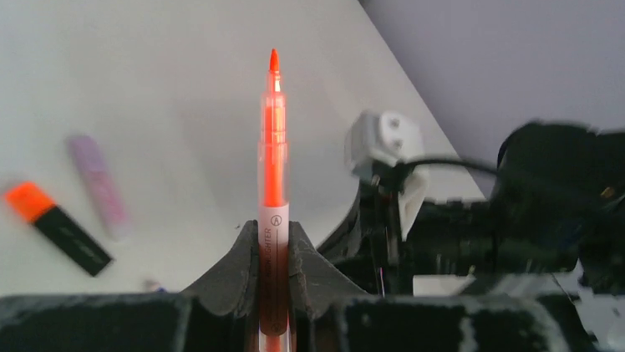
How far apart are the lilac-pink highlighter at (88, 160) and the orange cap at (27, 199) in real space, point to point?
A. 6.7 centimeters
B. 4.1 centimeters
A

What's the depth of the orange pen at (273, 203) in this frame?
A. 10.7 centimeters
B. 15.1 centimeters
C. 21.5 centimeters
A

In the real world, how wide is the orange cap at (27, 199)?
A. 3.4 centimeters
B. 11.2 centimeters
C. 6.1 centimeters
A

Which object has the greater depth, the lilac-pink highlighter at (88, 160) or the orange cap at (27, 199)?
A. the lilac-pink highlighter
B. the orange cap
A

